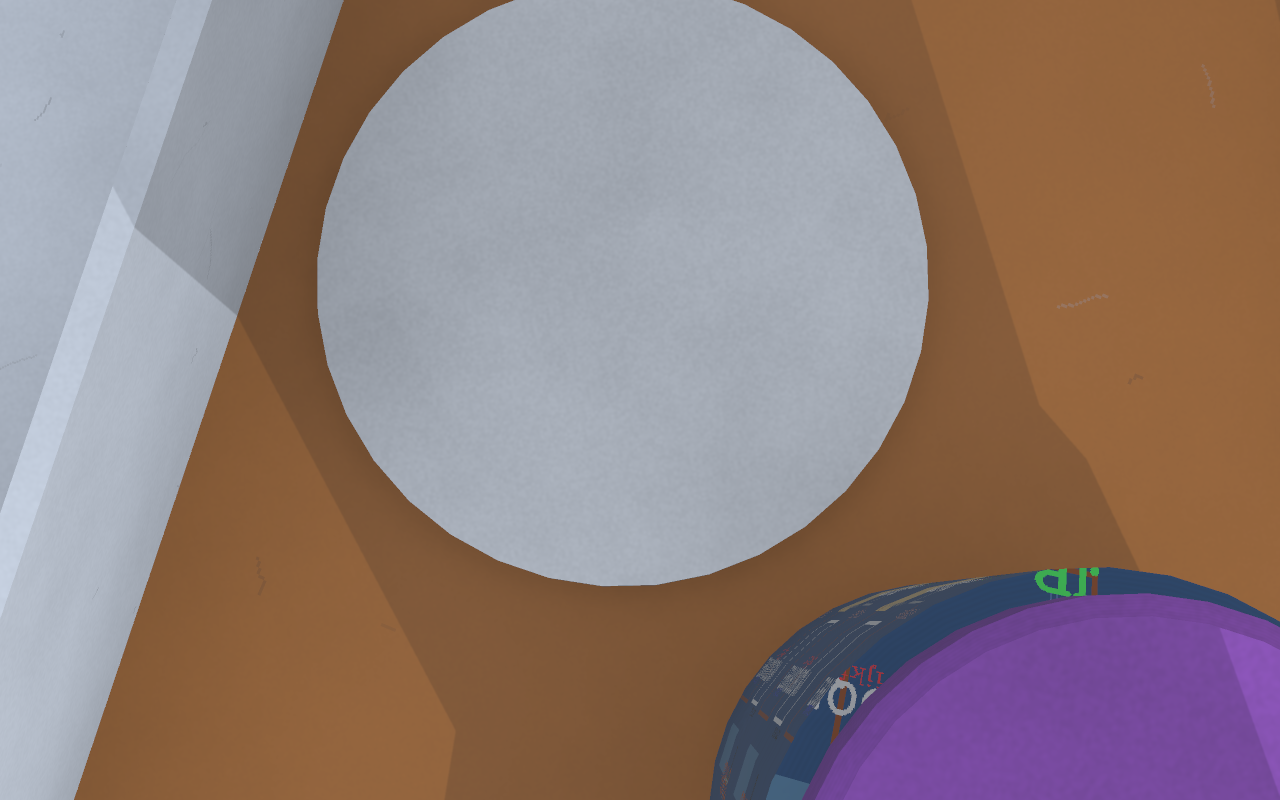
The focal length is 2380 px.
What distance separates pixel (59, 745) from the camera? In cm, please. Digits only. 33.4
Estimate the camera's range to pixel (989, 535). In cm, please. Digits only. 35.8
I'd like to know the distance between pixel (681, 491) and the coaster at pixel (622, 286). In cm, please. Digits only. 3.2
How far from the camera would you say the coaster at pixel (622, 286) is? In cm, please. Digits only. 35.8
Estimate the true distance between pixel (989, 535) and pixel (711, 284). In cm, please. Digits only. 5.6
What's the distance from my viewpoint to pixel (711, 284)? In cm, please. Digits only. 35.8
